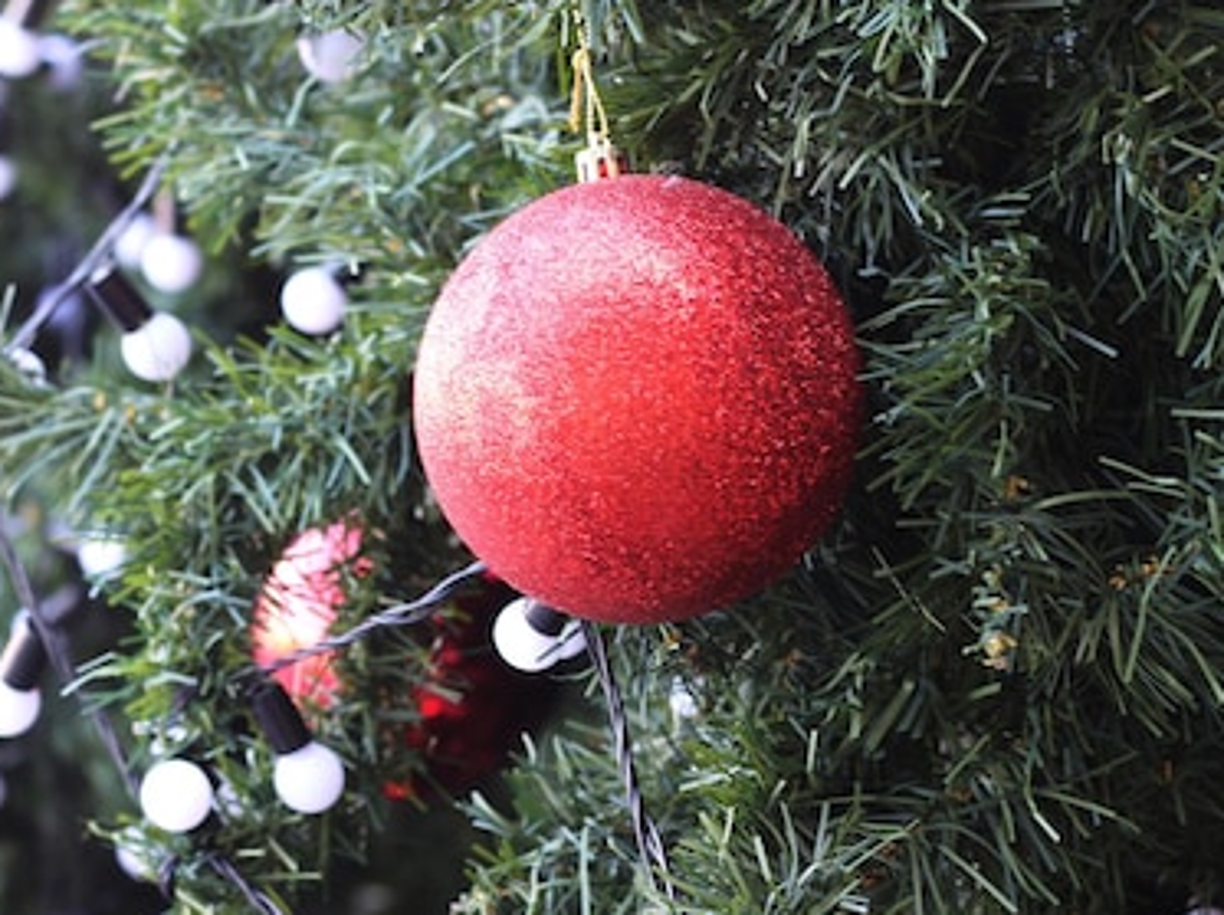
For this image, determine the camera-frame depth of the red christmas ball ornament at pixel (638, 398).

approx. 60.6 centimeters

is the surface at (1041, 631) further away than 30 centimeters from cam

yep

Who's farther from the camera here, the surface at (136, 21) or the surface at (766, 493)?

the surface at (136, 21)

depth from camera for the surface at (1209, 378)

approx. 65.2 centimeters

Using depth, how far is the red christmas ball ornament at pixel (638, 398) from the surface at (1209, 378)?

approx. 13.3 centimeters

